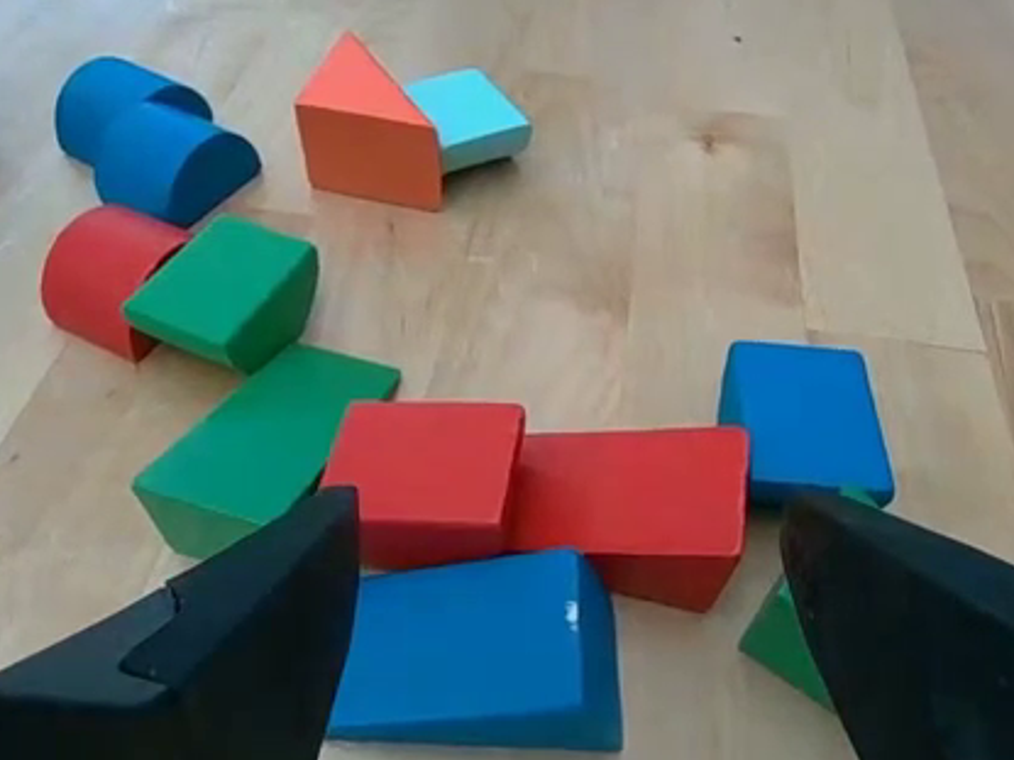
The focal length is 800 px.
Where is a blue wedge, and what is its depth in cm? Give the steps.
Location: (475, 653)
Opposite edges: (474, 746), (482, 561)
Apparent size = √((482 − 474)² + (746 − 561)²) = 185 px
True size ≈ 3.2 cm
Distance = focal length × true size / apparent size = 800 × 3.2 / 185 = 13.8 cm
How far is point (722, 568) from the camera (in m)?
0.145
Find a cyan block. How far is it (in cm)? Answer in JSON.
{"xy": [467, 116], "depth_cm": 23.3}
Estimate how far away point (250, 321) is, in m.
0.180
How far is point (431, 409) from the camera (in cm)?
16.1
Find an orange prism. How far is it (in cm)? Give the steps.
Location: (357, 128)
Opposite edges: (310, 82), (416, 207)
Apparent size = √((416 − 310)² + (207 − 82)²) = 164 px
True size ≈ 4.5 cm
Distance = focal length × true size / apparent size = 800 × 4.5 / 164 = 22.0 cm
